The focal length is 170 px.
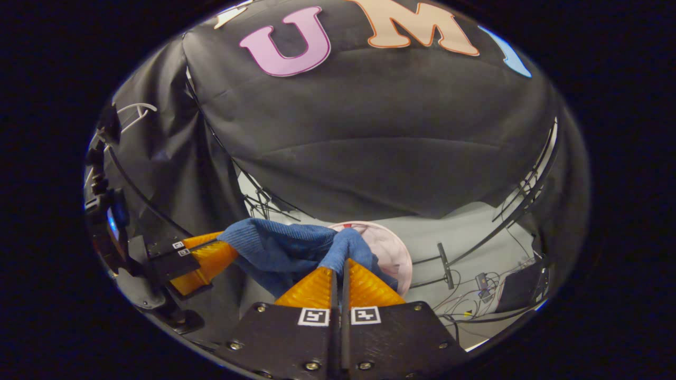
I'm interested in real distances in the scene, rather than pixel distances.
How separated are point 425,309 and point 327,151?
609 mm

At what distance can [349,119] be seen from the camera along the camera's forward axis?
48.3 centimetres

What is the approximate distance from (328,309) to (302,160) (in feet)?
2.131

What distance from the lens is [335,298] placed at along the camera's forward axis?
83mm

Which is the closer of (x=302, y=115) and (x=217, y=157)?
(x=302, y=115)

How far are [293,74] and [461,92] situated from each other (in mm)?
505

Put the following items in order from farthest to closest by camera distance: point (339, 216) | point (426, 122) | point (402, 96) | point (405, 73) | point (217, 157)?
1. point (339, 216)
2. point (217, 157)
3. point (426, 122)
4. point (402, 96)
5. point (405, 73)

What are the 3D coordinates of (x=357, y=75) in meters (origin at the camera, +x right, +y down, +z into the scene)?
(0.050, -0.376, 0.353)

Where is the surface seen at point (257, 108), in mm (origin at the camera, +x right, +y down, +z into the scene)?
(-296, -352, 479)

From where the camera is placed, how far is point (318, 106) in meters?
0.462

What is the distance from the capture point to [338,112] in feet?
1.540

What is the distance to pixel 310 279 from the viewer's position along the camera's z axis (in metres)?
0.103

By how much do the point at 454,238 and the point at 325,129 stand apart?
106.1 cm

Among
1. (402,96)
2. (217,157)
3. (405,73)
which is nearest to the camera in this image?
(405,73)

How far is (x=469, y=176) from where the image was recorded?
21.93 inches

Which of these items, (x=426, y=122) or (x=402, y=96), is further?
(x=426, y=122)

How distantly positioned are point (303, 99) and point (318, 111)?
0.069m

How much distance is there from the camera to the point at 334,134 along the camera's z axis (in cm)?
54.4

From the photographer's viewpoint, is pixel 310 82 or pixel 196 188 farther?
pixel 196 188

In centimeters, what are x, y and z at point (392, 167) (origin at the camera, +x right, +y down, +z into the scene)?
(20.4, -11.8, 61.3)

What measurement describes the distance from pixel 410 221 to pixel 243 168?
3.475ft

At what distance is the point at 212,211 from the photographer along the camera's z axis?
0.627 meters

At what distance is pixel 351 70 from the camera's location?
0.343 m
